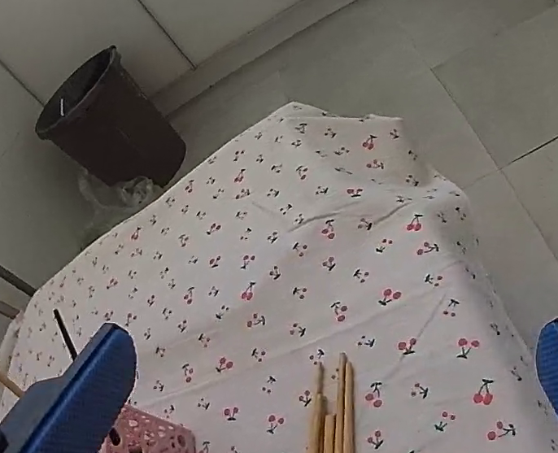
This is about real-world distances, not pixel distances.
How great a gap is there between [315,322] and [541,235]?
37.1 centimetres

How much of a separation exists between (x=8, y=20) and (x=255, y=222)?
3.248 ft

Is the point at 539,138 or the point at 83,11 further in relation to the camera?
the point at 83,11

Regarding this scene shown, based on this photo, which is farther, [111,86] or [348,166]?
[111,86]

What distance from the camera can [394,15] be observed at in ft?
3.42

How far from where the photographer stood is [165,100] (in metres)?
1.28

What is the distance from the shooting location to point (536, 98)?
0.70m

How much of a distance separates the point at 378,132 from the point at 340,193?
0.369 ft

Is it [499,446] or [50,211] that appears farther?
[50,211]

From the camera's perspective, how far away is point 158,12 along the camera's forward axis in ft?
3.59

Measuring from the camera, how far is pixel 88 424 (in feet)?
0.30

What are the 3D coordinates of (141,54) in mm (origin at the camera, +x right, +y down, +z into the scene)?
(-352, -419, 1169)

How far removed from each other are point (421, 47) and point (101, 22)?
29.51 inches

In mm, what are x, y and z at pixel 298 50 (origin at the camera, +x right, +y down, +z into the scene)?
(41, -431, 1176)

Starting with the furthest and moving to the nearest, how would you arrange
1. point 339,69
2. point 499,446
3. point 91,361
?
point 339,69, point 499,446, point 91,361

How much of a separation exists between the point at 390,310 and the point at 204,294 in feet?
0.60

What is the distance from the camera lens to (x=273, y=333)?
15.67 inches

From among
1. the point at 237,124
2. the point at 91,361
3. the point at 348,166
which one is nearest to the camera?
the point at 91,361

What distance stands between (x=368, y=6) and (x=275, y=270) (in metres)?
0.92

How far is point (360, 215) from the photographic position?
1.367 feet

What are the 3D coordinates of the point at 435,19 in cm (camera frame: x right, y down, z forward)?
(32.5, -43.7, 95.7)

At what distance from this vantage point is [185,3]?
1.09m

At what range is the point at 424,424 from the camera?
293 millimetres
